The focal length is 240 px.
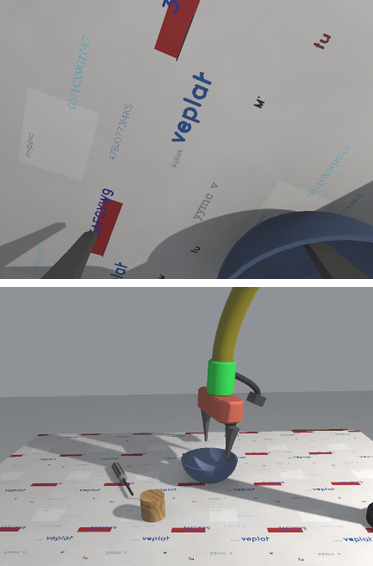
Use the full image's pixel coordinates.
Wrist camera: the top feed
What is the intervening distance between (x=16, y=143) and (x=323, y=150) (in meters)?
0.18

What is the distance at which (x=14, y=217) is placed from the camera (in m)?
0.17

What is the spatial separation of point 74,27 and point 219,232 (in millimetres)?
153

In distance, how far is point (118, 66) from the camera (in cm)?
12.3

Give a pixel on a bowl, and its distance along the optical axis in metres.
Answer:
[295,235], 0.114 metres

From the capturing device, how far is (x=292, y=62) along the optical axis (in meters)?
0.12

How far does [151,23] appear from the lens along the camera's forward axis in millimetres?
115

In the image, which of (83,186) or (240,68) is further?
(83,186)

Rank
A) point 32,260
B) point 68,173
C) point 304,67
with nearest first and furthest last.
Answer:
point 304,67, point 68,173, point 32,260

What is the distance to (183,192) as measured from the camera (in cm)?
15.6

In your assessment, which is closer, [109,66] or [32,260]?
[109,66]

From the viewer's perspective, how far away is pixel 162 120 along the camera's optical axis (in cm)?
13.5

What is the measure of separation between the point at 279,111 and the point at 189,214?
8.9 centimetres

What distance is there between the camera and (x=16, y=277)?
0.20m

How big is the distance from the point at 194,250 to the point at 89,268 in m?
0.09

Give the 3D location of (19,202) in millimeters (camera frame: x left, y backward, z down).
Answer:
(112, -162, 42)

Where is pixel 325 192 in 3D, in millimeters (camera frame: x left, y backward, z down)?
(-89, -155, 34)

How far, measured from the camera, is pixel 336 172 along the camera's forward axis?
148mm
